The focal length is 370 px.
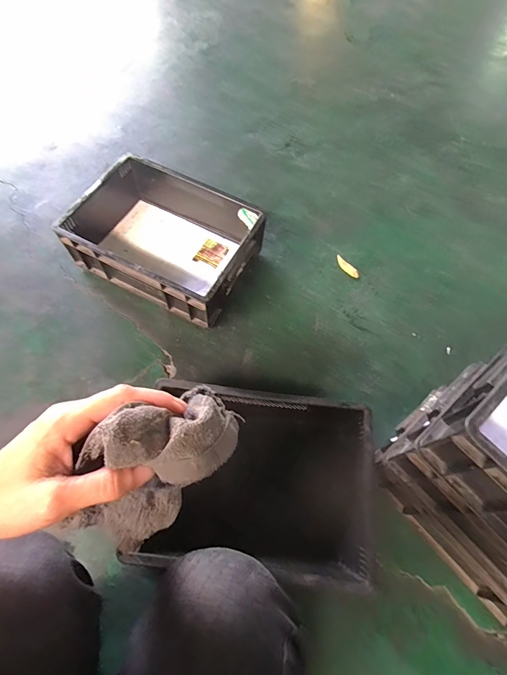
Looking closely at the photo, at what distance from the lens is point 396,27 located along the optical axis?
54.94 inches

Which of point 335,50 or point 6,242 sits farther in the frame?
point 335,50

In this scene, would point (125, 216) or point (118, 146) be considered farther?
point (118, 146)

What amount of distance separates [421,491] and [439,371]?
29.5cm

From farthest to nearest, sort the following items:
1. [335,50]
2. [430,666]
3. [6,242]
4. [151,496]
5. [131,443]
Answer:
[335,50], [6,242], [430,666], [151,496], [131,443]

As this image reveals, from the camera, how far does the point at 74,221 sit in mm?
746

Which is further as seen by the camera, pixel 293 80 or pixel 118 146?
pixel 293 80

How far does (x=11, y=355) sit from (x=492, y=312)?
3.162ft

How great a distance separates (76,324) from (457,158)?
109.0 centimetres

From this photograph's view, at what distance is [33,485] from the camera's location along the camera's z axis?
201 mm

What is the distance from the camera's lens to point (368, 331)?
0.78 m

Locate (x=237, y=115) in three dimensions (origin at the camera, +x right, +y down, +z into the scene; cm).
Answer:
(-4.8, -65.7, 108.8)

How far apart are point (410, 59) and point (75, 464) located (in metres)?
1.69

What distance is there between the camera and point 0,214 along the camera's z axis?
0.90 metres

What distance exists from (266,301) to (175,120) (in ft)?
2.26

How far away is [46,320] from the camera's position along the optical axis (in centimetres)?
74.1

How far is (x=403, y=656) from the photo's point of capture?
54.5 centimetres

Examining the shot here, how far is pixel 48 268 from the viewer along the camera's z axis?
792mm

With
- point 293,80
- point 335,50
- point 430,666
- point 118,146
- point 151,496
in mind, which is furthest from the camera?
point 335,50

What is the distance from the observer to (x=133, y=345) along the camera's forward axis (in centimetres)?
72.7

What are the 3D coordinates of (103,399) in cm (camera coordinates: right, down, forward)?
(-9.2, 3.8, 22.8)

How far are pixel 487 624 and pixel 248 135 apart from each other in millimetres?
1185

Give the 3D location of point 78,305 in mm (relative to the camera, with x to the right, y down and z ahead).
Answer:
(-362, -66, 762)
